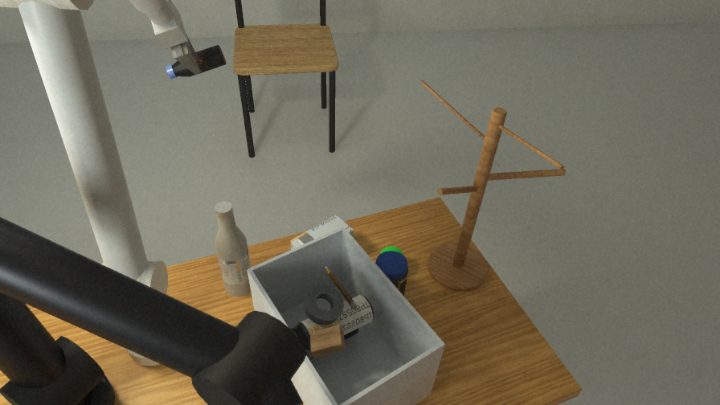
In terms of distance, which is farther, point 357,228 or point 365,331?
point 357,228

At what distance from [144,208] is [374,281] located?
1500 mm

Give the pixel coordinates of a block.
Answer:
[327, 341]

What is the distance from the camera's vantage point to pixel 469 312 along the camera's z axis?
1039 mm

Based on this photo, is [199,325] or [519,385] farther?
[519,385]

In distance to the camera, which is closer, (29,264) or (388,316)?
(29,264)

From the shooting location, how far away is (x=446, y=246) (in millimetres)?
1152

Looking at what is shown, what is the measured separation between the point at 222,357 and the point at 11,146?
2.334 m

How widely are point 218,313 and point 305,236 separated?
0.235 meters

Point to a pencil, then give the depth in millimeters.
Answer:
(341, 289), 916 millimeters

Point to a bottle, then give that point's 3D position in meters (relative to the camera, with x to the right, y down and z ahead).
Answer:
(202, 61), at (-0.356, -0.318, 1.135)

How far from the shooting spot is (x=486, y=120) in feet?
8.786

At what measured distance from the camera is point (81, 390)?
787 millimetres

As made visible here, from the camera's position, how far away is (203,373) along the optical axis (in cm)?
58.9

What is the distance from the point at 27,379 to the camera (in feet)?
2.398

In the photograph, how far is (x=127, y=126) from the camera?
2509mm

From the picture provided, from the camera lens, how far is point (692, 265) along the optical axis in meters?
1.990

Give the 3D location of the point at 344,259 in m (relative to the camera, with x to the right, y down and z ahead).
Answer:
(-0.031, 0.113, 1.009)

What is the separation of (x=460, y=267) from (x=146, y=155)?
5.833 ft

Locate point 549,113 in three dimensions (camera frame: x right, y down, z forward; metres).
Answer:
(1.032, -0.484, 2.748)
